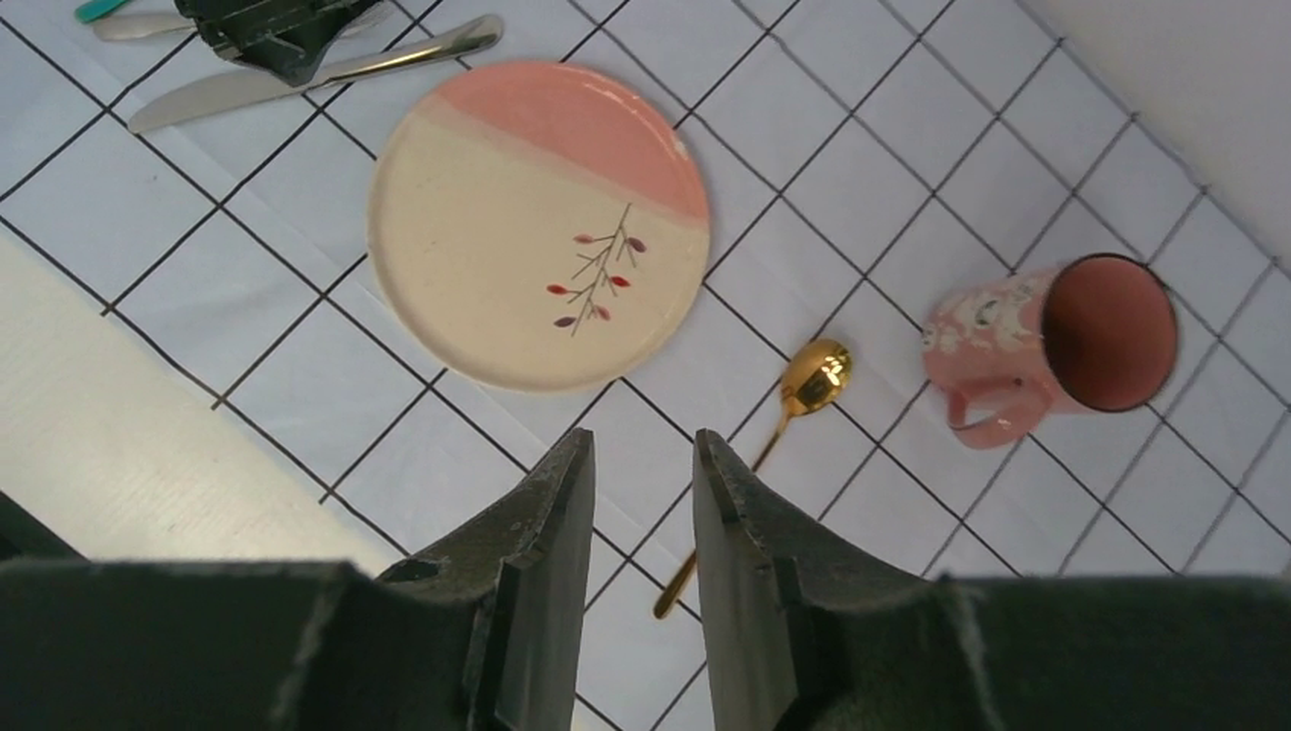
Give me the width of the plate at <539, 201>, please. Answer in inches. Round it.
Approximately 8 in.
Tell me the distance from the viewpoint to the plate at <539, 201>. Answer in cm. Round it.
Approximately 41 cm.
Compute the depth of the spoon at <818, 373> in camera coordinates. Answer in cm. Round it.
Approximately 42 cm.
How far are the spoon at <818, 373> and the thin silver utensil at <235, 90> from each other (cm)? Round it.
Approximately 40 cm.
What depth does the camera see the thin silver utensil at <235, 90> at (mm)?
Approximately 392 mm.
